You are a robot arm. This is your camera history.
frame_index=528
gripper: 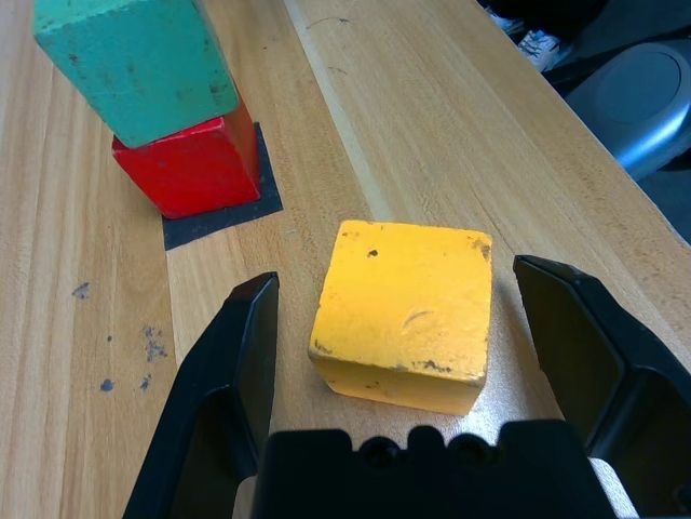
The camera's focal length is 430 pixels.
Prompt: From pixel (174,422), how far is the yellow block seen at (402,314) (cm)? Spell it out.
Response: five centimetres

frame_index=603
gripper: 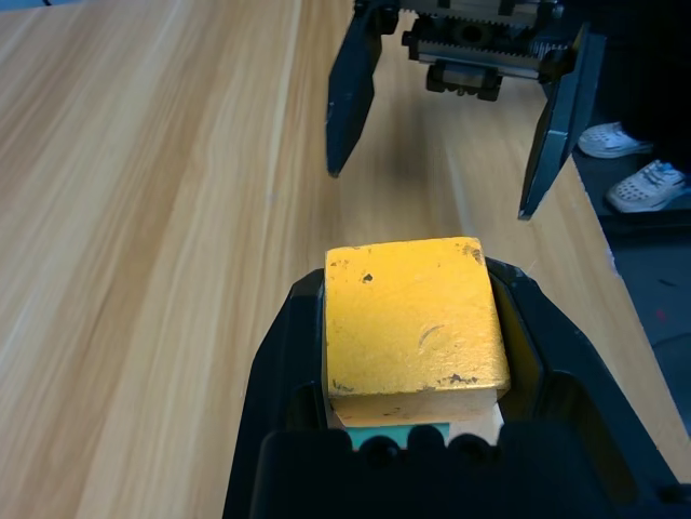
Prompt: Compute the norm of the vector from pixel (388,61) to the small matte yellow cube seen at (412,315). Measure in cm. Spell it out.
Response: thirty-five centimetres

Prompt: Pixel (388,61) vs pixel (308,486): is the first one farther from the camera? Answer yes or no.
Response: yes

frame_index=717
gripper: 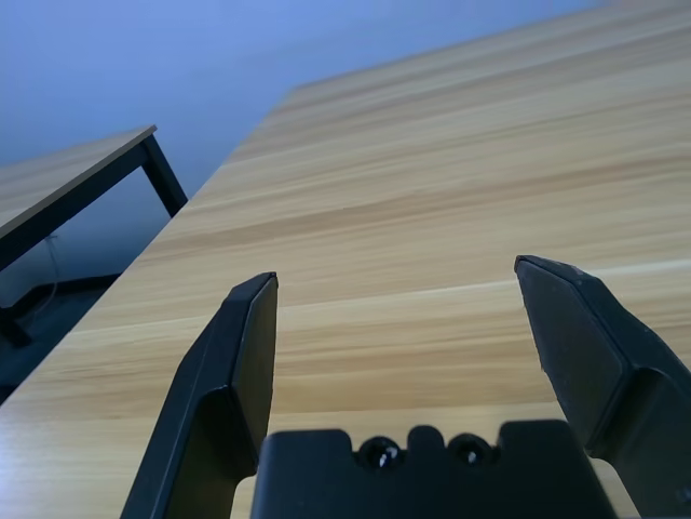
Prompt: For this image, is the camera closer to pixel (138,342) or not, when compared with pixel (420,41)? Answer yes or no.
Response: yes

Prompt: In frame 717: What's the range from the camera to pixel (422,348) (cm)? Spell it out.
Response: twenty-four centimetres

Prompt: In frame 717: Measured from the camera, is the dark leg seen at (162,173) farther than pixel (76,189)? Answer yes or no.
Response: yes

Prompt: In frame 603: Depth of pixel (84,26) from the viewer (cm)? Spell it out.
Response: forty-nine centimetres

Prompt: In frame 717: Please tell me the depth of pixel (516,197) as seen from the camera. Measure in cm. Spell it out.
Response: thirty-five centimetres

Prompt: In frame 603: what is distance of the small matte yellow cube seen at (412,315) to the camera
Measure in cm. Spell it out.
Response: ten centimetres

